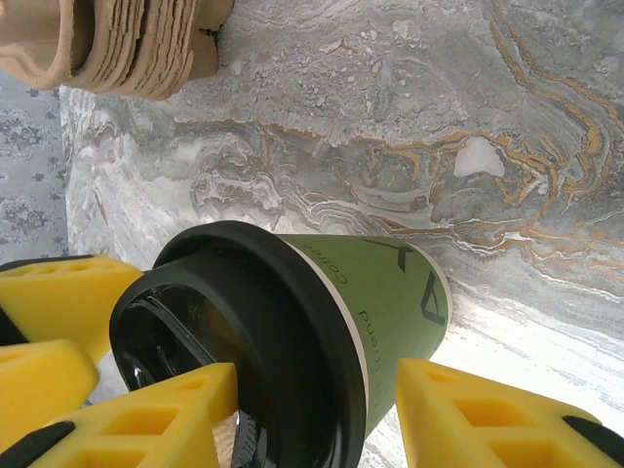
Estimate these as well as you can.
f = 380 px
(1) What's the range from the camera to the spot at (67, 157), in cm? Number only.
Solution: 48.5
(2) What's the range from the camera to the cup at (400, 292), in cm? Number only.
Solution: 12.9
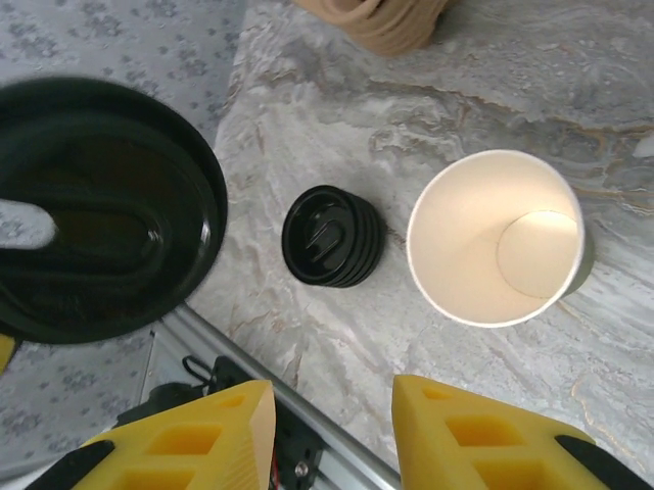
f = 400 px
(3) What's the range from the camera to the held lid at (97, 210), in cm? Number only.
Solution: 11.8
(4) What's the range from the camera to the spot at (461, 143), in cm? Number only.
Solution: 33.0
